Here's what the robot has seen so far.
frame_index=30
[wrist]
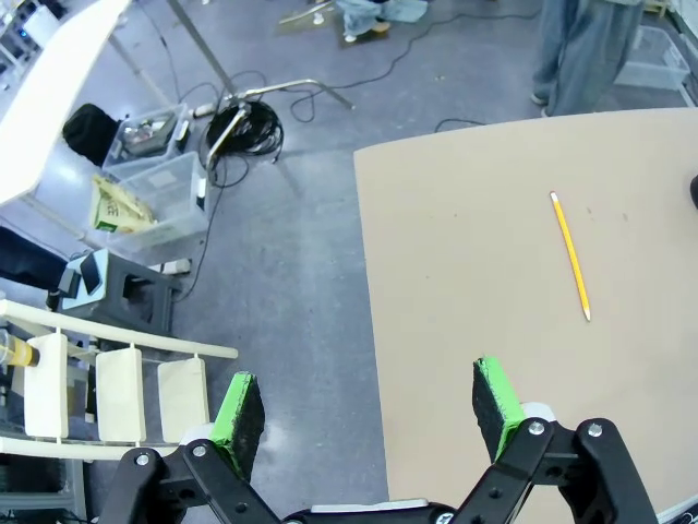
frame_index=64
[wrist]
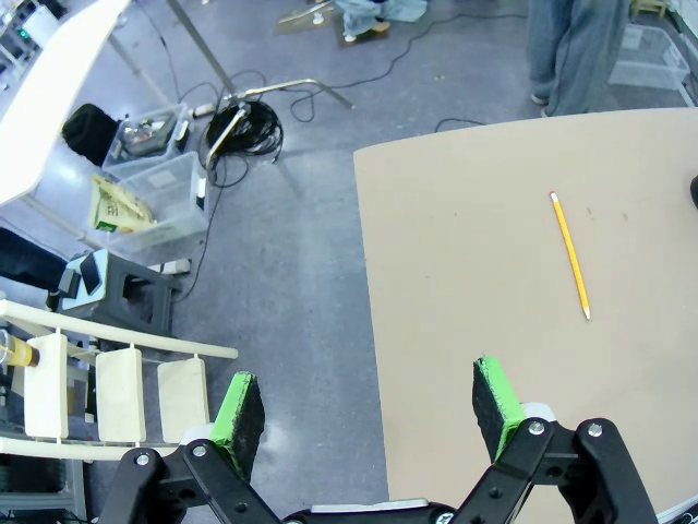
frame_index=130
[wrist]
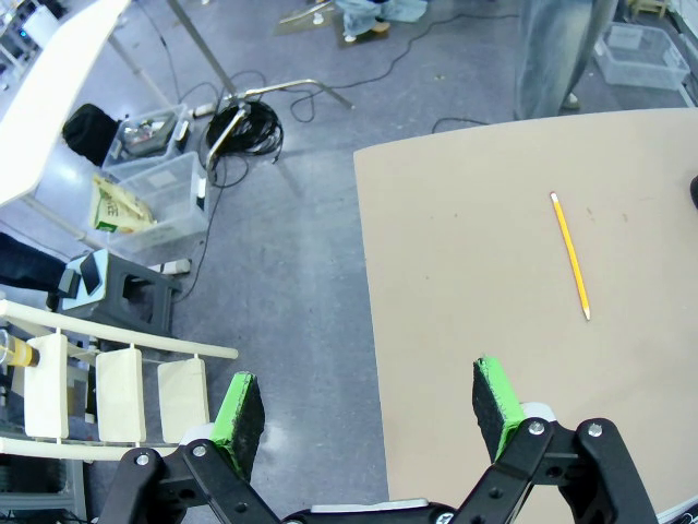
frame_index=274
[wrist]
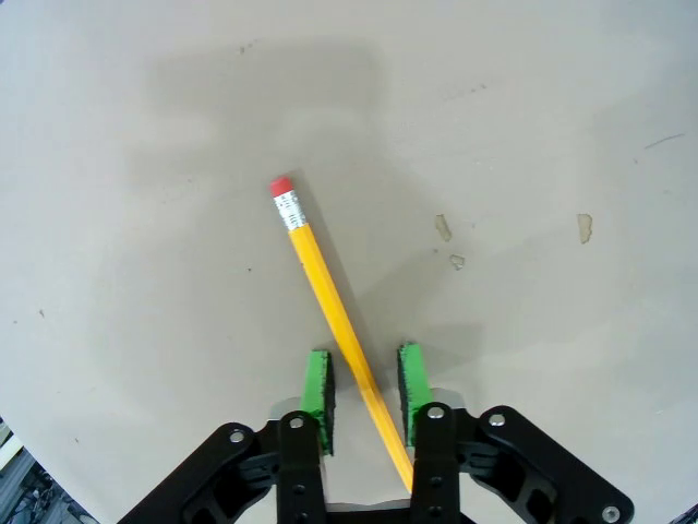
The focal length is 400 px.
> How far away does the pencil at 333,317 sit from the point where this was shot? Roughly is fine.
Somewhere near 144 millimeters.
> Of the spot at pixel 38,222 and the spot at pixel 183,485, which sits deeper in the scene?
Probably the spot at pixel 38,222.
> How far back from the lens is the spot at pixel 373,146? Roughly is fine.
Roughly 126 millimeters.
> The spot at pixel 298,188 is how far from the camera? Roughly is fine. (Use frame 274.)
Close to 132 millimeters.
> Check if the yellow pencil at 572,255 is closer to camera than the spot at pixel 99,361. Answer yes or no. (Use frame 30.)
Yes
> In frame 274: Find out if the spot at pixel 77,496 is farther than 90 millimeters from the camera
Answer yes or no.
Yes
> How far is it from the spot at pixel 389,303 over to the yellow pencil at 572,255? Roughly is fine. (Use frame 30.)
Looks like 246 millimeters.
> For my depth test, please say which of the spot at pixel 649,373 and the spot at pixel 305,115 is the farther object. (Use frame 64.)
The spot at pixel 305,115 is further away.
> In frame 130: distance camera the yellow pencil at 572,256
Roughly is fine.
452 millimeters, roughly.
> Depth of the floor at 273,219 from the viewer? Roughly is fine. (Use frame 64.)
1653 millimeters from the camera.
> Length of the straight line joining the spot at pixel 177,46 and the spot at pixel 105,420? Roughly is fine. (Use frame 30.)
Best guess: 2722 millimeters.
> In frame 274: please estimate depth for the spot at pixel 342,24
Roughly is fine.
Approximately 111 millimeters.
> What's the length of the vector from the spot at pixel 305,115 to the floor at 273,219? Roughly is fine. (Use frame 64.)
I get 580 millimeters.
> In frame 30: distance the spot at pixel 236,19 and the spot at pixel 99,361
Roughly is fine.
Roughly 2425 millimeters.
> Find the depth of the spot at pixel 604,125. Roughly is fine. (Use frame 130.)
It's about 506 millimeters away.
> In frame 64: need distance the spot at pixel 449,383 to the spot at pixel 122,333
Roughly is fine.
It's about 1068 millimeters.
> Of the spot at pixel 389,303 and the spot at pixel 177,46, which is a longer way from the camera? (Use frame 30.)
Probably the spot at pixel 177,46.
